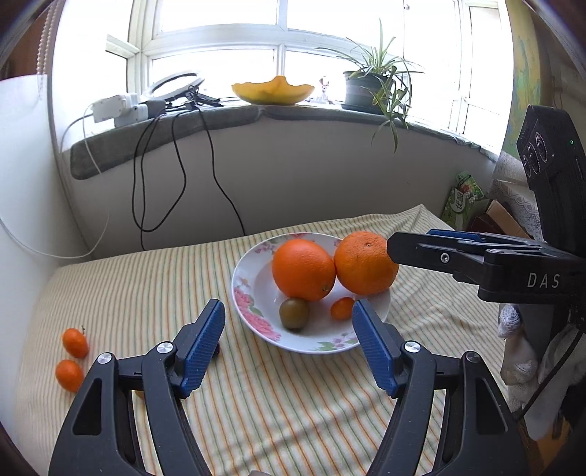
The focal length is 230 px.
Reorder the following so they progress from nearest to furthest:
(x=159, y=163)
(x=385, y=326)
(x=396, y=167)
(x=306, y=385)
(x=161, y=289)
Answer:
(x=385, y=326) → (x=306, y=385) → (x=161, y=289) → (x=159, y=163) → (x=396, y=167)

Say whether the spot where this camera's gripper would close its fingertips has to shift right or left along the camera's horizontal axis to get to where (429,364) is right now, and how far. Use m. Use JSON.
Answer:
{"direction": "right", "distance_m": 0.050}

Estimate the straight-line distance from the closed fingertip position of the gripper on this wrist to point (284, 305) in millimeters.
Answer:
92

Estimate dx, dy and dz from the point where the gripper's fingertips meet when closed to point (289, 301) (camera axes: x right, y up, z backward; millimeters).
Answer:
(1, -23, -90)

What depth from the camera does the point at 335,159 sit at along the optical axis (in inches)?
19.35

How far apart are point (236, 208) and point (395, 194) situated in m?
0.461

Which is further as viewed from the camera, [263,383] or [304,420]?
[263,383]

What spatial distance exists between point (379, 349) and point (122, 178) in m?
0.494

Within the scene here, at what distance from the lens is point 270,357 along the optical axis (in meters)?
0.203

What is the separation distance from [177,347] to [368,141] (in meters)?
0.559

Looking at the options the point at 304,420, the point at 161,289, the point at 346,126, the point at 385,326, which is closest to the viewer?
the point at 385,326

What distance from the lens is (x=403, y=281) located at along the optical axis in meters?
0.290

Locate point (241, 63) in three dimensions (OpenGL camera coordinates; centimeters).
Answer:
(-24.6, 92.8, -86.5)

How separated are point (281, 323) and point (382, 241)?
0.137 meters

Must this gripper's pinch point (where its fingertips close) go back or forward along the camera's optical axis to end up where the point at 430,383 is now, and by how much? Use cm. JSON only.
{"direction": "back", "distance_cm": 8.0}

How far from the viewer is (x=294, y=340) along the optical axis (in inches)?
7.63

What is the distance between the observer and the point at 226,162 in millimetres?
418

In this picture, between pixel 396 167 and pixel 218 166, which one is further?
pixel 396 167

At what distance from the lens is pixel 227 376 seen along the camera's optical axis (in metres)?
0.182

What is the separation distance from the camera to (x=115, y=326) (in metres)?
0.203

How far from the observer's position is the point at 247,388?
0.174 metres

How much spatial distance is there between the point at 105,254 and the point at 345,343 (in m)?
0.555

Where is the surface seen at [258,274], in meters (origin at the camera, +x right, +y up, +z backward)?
(-0.037, -0.037, -0.269)

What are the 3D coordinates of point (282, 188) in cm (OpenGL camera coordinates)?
(-1.5, 12.2, -49.5)

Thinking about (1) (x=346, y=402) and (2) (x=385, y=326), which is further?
(1) (x=346, y=402)

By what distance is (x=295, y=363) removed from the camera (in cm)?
19.9

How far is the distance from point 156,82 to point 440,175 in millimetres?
1122
